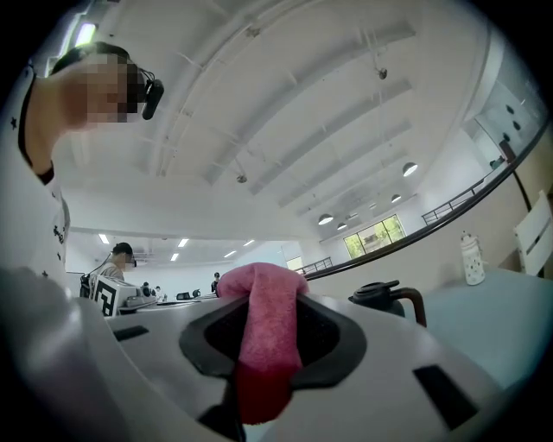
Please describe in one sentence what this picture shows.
A fisheye view from a gripper shows a pink cloth between its dark jaws, with a dark kettle-like vessel on a table, a person wearing a head-mounted device at the left, and other people in the background of a large white room.
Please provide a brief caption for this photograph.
Gripper view in a bright white room
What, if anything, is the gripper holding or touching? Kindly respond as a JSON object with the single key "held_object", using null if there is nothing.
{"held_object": "pink cloth"}
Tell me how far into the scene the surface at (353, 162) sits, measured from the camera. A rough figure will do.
The camera depth at the surface at (353, 162) is 12 ft.
